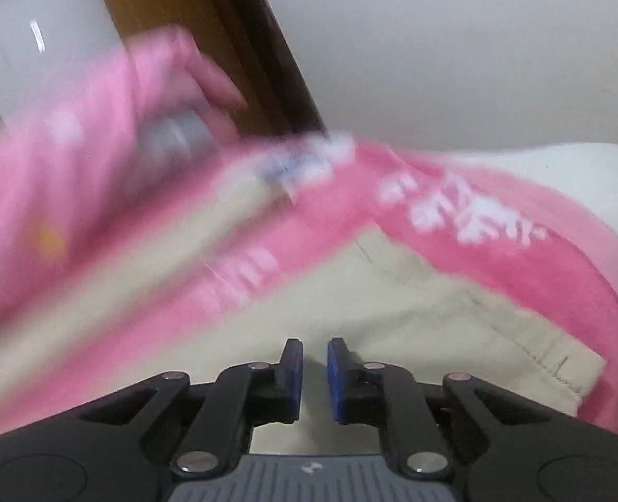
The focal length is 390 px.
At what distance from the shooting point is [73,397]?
21.6cm

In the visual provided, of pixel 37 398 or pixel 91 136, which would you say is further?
pixel 91 136

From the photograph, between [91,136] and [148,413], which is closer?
[148,413]

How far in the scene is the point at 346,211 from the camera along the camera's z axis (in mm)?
288

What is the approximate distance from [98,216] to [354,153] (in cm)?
46.6

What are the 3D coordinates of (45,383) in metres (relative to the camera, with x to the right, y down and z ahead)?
(-0.210, 0.103, 0.247)

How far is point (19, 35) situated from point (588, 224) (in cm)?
337.7

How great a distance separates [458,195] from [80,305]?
14.95 inches

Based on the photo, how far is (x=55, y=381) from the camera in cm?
24.7

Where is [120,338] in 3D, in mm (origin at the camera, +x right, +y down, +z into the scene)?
(-140, 64, 261)

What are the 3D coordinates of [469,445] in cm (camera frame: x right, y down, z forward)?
(3.4, 4.1, 7.1)

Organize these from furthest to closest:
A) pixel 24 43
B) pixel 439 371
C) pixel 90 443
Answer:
pixel 24 43 → pixel 439 371 → pixel 90 443

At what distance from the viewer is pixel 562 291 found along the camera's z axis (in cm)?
14.0

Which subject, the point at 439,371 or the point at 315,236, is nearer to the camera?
the point at 439,371

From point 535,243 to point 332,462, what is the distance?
0.152m

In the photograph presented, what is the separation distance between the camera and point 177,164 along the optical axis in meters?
0.726

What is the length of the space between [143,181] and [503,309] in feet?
2.226

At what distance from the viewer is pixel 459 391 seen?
0.086 meters

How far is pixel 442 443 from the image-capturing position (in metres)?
0.066

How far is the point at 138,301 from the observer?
28.6 centimetres

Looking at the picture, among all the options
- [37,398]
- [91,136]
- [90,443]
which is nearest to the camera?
[90,443]

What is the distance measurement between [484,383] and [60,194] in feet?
2.198

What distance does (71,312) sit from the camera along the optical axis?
36.6cm
